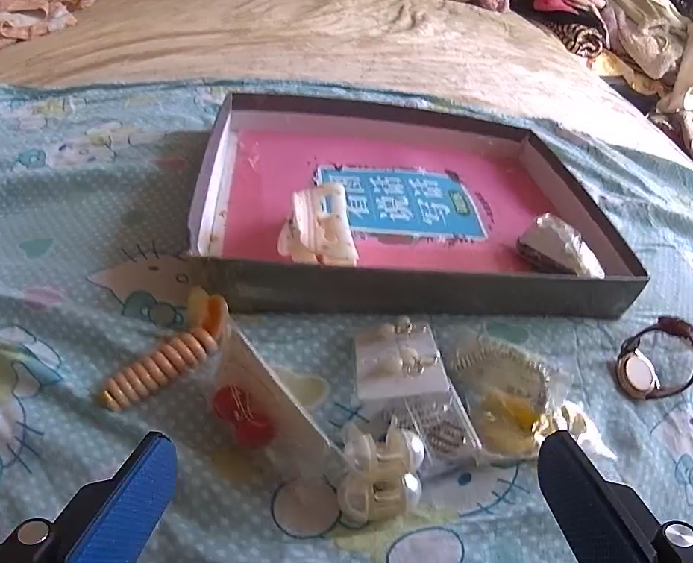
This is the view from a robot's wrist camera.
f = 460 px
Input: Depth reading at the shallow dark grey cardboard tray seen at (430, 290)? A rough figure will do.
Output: By my estimate, the shallow dark grey cardboard tray seen at (430, 290) is 0.25 m from the camera.
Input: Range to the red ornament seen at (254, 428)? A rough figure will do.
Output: The camera is separated from the red ornament seen at (254, 428) by 0.19 m.
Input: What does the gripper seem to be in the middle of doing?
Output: Sorting small accessories into a box
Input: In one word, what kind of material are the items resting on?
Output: Fabric
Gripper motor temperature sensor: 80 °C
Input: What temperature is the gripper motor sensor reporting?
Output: The gripper motor sensor reports 80 °C.
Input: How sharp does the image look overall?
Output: Slightly soft and grainy
